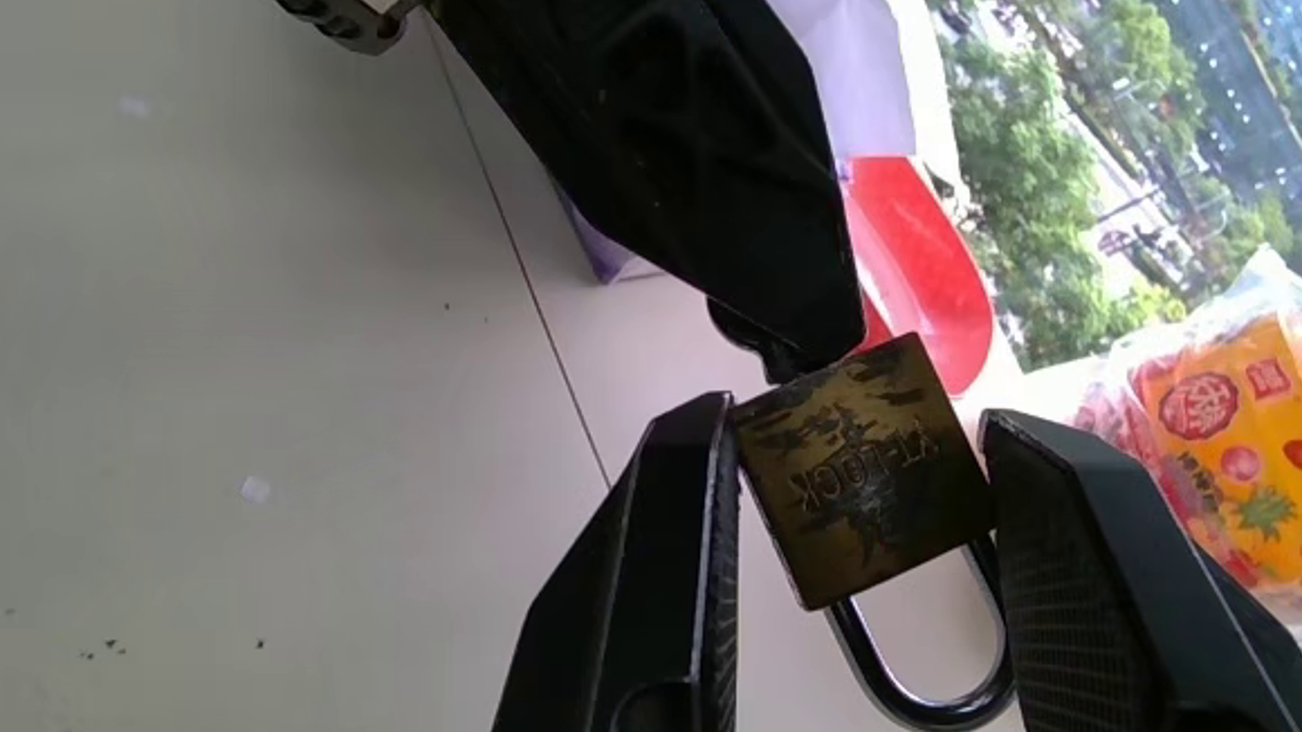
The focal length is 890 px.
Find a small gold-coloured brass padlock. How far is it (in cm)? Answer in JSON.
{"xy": [865, 477], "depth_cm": 10.0}
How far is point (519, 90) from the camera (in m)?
0.093
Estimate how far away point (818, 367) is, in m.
0.107
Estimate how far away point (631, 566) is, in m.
0.069
